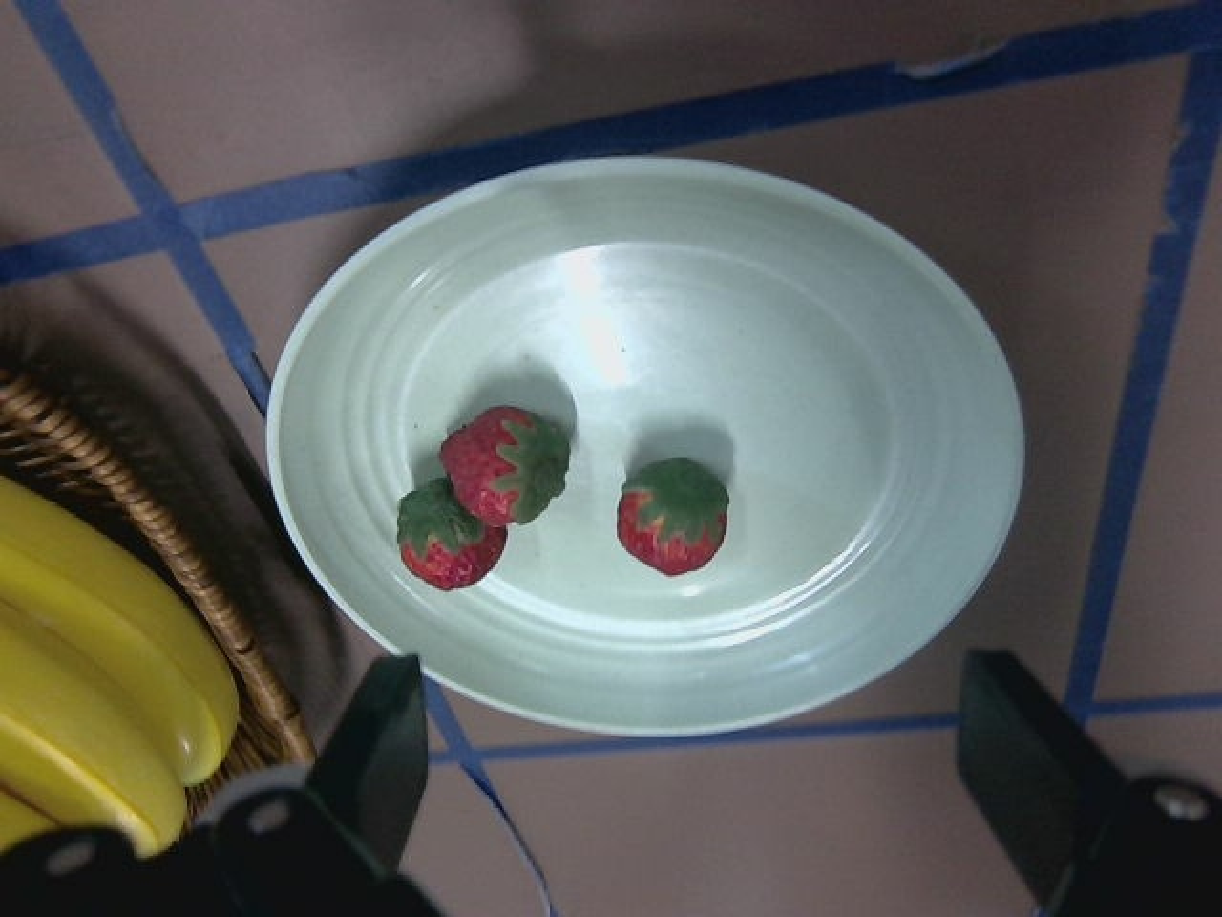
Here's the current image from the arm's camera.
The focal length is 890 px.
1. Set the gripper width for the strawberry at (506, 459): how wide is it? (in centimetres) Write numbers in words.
three centimetres
